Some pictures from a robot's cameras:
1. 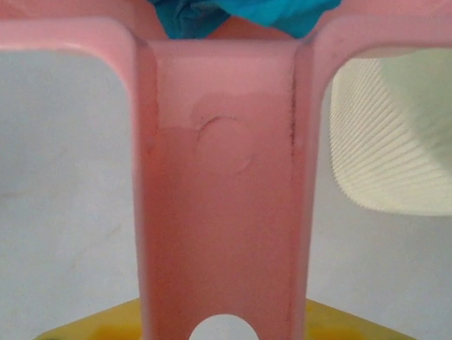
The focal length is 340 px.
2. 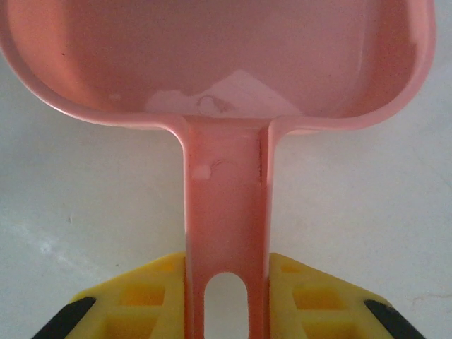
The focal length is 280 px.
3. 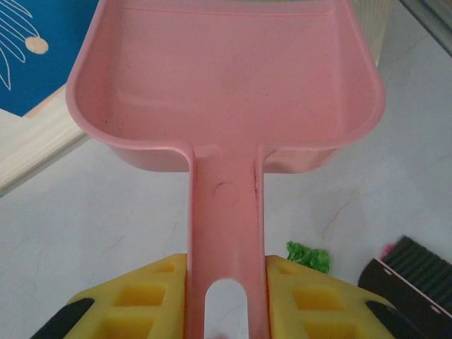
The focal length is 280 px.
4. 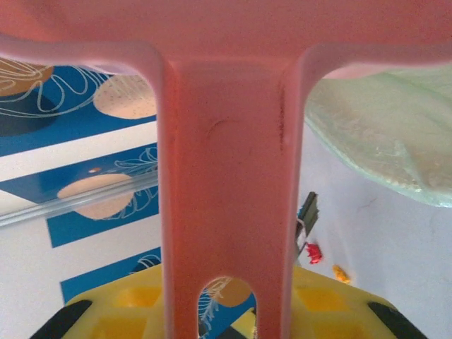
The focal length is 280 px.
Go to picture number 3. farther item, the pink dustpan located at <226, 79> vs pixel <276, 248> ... Pixel <276, 248>.
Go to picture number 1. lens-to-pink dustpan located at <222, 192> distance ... 2.1 inches.
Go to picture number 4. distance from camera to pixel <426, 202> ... 16.6 inches.
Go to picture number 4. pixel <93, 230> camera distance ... 35.8 inches.
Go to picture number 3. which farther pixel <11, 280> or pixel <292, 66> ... Pixel <11, 280>.
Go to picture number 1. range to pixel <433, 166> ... 7.6 inches.
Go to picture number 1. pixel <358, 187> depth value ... 13.6 inches.
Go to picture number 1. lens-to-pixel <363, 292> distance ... 14.6 inches.
